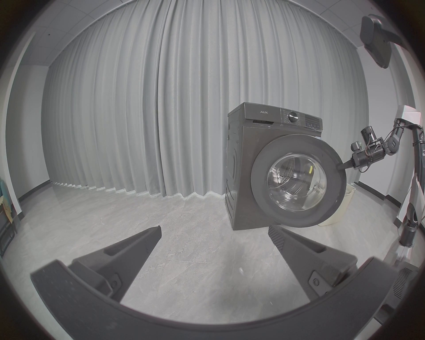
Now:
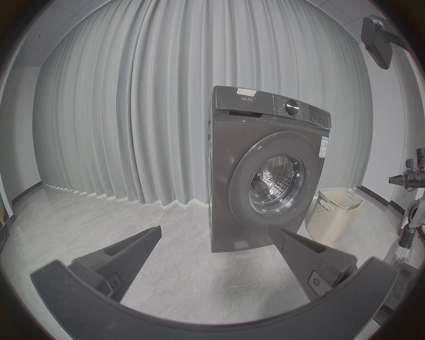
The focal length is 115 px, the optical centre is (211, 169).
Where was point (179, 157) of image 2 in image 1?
[201, 154]
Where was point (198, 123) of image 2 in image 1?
[217, 125]
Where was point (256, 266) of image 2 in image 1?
[269, 240]
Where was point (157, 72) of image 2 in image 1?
[181, 80]
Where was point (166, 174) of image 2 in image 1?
[187, 168]
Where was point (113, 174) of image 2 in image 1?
[136, 169]
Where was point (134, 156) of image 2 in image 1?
[159, 153]
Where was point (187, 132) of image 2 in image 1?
[207, 133]
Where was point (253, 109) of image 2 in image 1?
[267, 118]
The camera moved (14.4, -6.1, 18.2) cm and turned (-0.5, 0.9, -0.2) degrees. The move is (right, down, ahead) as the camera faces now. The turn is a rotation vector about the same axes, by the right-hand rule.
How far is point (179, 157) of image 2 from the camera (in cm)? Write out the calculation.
In image 1: (201, 154)
Lens distortion: small
Without the rotation = (201, 154) rotated by (0.5, -0.9, 0.2) degrees = (199, 153)
Disparity in x = 199 − 179 = 20 px
Pixels from centre = 199 − 211 = -12 px
Depth = (focal length × move right − pixels from centre × move ahead) ÷ disparity = (115 × 14.4 − (-12) × 18.2) ÷ 20 = (1656 − (-218.4)) ÷ 20 = 1874.4 ÷ 20 = 93.7 cm
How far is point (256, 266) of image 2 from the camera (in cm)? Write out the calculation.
In image 1: (269, 240)
Lens distortion: too large to triangulate
Depth ≈ 51.1 cm
